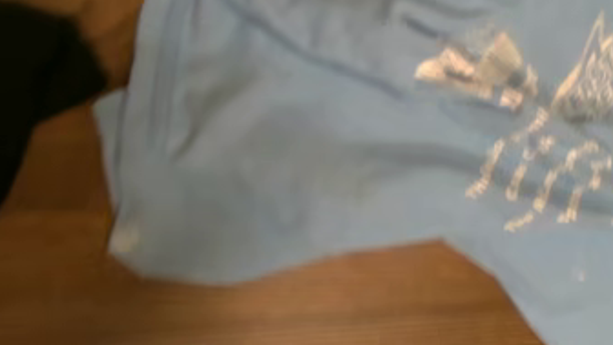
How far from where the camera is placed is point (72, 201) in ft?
1.175

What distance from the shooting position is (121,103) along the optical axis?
35.4 cm

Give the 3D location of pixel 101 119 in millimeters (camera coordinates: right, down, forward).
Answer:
(-115, -30, 354)

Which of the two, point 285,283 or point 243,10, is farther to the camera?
point 285,283

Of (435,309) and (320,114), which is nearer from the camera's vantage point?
(320,114)

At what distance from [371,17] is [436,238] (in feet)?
0.486

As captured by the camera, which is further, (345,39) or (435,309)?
(435,309)

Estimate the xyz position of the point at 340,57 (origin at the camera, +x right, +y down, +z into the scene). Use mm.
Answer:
(22, -70, 364)

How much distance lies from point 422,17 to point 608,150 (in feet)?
0.533

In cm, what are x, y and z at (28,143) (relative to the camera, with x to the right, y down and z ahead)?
(-15.3, -1.6, 35.0)

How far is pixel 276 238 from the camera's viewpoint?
0.374 meters

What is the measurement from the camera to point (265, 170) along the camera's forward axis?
14.48 inches

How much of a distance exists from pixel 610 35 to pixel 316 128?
0.695 feet

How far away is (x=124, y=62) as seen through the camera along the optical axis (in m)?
0.352

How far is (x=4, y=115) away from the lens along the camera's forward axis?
33.5 cm

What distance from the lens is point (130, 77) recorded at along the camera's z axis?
35.3 centimetres

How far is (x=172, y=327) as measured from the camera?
37.4 cm

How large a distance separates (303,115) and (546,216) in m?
0.180

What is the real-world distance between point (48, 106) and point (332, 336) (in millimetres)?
217

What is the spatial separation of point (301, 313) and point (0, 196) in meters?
0.185

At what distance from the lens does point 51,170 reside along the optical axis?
35.5 cm
